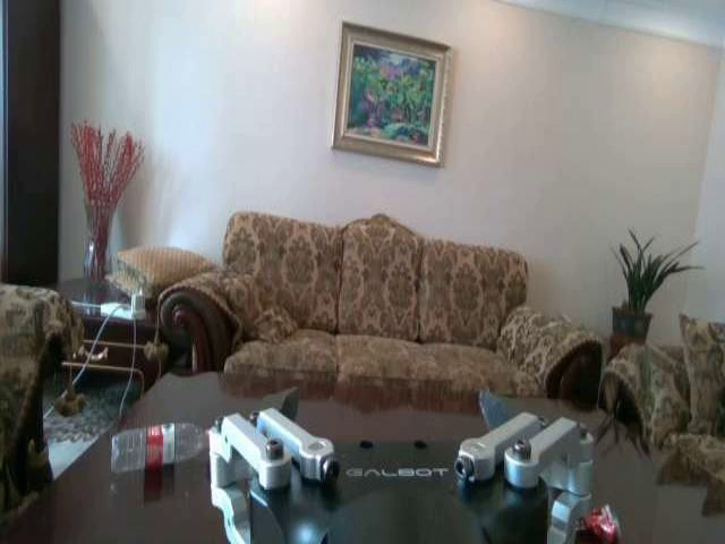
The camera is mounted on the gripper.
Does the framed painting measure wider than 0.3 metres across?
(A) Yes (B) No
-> (A) Yes
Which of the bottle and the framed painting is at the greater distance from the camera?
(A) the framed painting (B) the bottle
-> (A) the framed painting
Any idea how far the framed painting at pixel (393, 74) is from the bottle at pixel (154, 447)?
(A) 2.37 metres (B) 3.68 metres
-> (A) 2.37 metres
